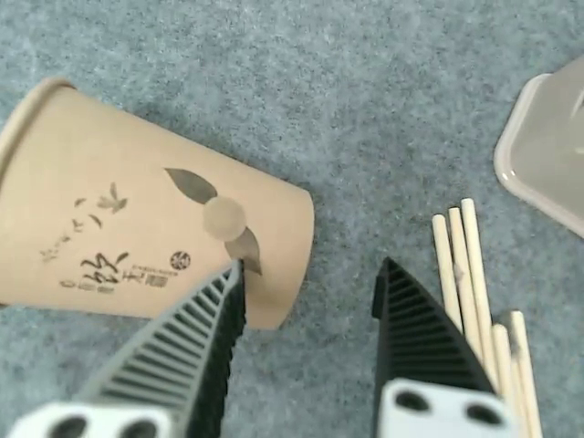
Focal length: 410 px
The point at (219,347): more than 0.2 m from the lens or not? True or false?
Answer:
false
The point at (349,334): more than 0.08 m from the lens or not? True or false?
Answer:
true
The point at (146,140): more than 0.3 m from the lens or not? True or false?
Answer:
false
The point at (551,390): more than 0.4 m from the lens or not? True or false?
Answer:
false
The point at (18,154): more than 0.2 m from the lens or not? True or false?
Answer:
false
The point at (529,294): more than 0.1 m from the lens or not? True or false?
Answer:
true
